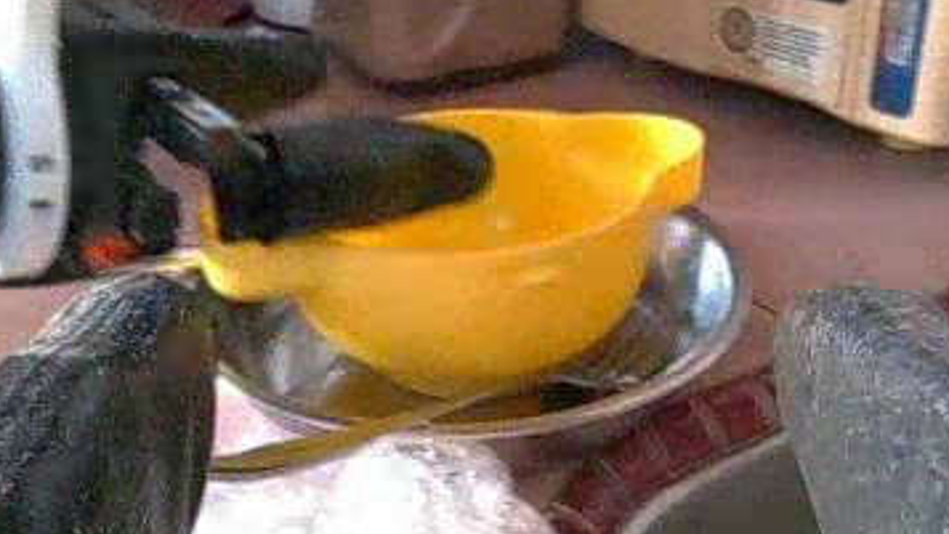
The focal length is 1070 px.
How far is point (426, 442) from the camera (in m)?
0.236
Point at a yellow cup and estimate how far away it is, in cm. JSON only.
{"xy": [469, 296], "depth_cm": 26.6}
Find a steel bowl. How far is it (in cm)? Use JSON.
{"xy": [275, 354], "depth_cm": 29.6}
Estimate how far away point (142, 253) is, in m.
0.265
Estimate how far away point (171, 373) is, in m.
0.087
